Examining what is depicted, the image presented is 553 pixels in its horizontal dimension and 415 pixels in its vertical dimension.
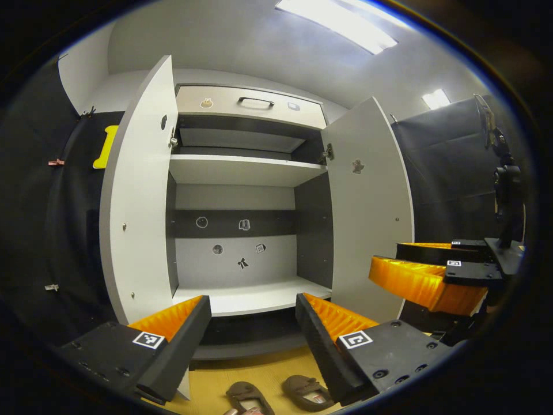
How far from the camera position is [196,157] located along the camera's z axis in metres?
0.435

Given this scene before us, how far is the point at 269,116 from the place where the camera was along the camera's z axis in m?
0.519

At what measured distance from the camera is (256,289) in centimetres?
58.4

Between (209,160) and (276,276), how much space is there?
0.577m

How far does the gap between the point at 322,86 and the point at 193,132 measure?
195.3cm

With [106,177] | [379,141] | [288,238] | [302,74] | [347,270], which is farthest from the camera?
[302,74]

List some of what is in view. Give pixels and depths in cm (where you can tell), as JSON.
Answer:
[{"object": "yellow floor", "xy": [254, 372]}, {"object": "open shoe cabinet", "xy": [242, 173], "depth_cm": 58.1}]

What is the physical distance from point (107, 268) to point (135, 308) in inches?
3.12

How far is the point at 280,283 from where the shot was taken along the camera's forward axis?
2.156 ft

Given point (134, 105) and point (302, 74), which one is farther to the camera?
point (302, 74)

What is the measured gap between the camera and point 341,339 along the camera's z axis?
0.068 metres

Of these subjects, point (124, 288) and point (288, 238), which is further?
point (288, 238)

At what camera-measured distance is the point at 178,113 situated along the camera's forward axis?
16.65 inches

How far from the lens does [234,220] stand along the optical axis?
2.288 feet

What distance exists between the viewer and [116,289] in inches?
4.71

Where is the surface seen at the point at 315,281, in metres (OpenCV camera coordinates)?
(0.152, 0.305, 0.618)

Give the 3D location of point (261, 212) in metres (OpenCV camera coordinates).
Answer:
(-0.059, 0.022, 0.740)

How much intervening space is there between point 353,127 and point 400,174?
21.4 cm
